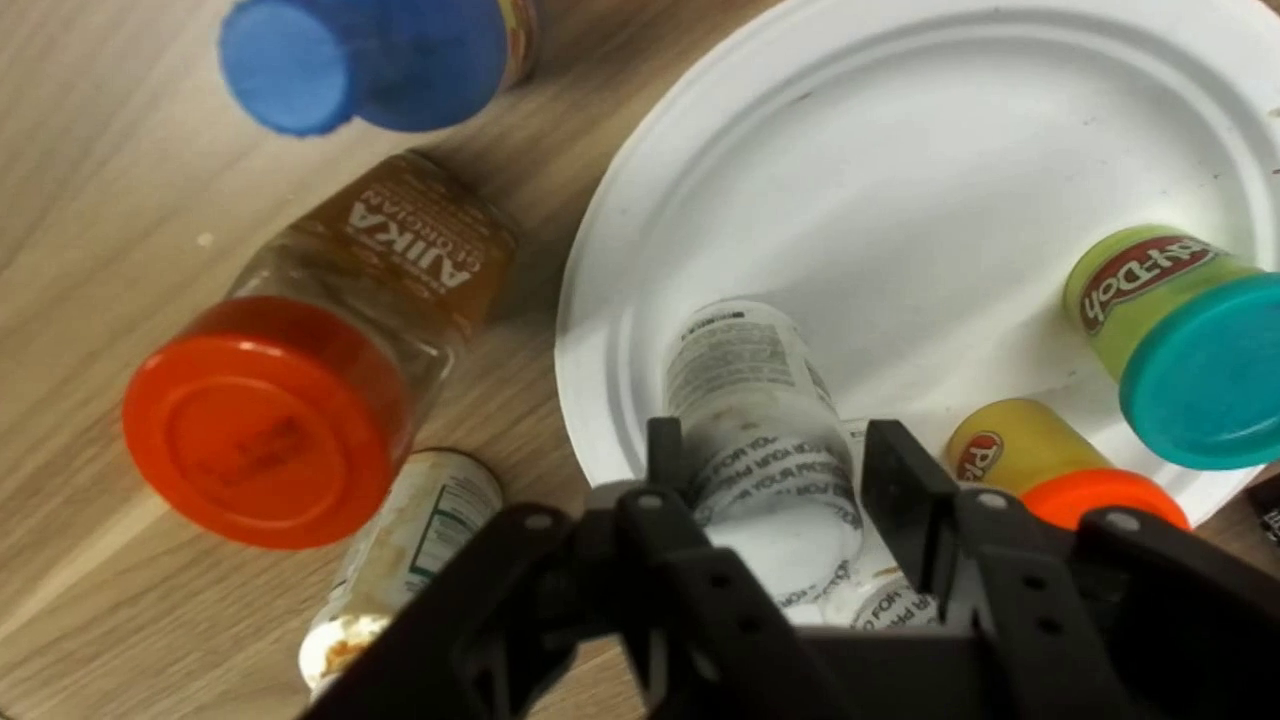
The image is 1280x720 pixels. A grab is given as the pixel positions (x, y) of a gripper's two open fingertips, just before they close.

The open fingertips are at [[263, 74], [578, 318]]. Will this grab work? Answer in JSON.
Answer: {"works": false, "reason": "misses"}

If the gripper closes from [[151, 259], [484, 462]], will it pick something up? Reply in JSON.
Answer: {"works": true}

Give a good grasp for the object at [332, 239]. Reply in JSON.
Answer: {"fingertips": [[172, 270], [468, 453]]}

